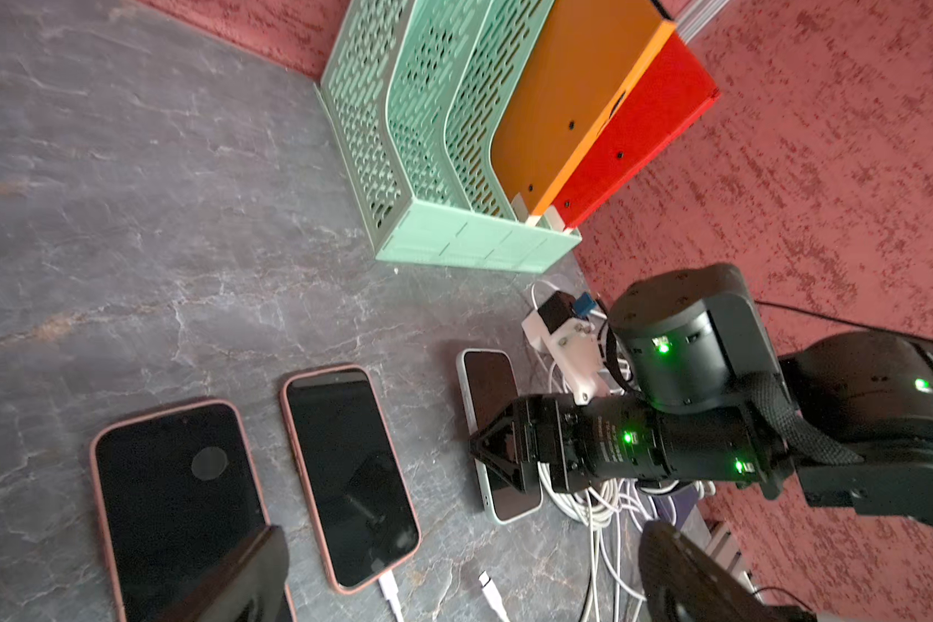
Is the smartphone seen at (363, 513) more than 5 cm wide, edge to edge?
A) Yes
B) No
A)
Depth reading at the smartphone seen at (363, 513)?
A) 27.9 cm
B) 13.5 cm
A)
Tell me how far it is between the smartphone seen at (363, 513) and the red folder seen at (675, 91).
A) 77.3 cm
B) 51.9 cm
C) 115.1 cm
B)
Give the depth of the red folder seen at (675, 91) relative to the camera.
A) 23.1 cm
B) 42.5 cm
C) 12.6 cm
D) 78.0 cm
B)
